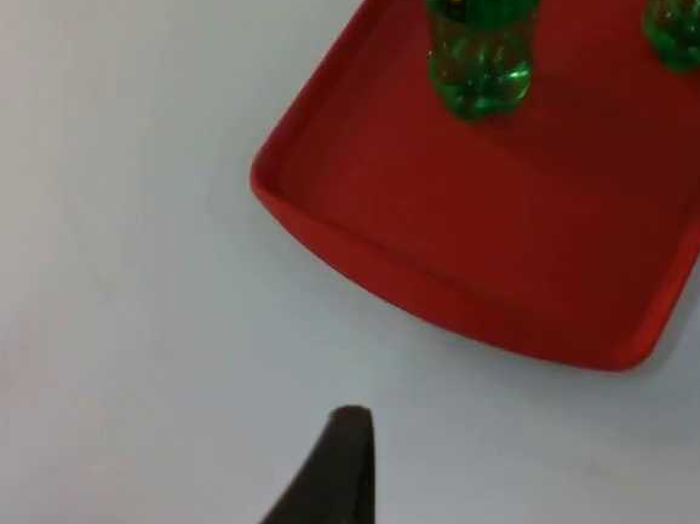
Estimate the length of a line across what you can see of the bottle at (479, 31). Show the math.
Real size ≈ 5.5 cm
Edge pixels: (430, 31), (533, 31)
Size in pixels = 533 - 430 = 103 px
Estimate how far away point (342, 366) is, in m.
0.412
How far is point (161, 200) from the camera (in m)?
0.464
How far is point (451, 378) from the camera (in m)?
0.404
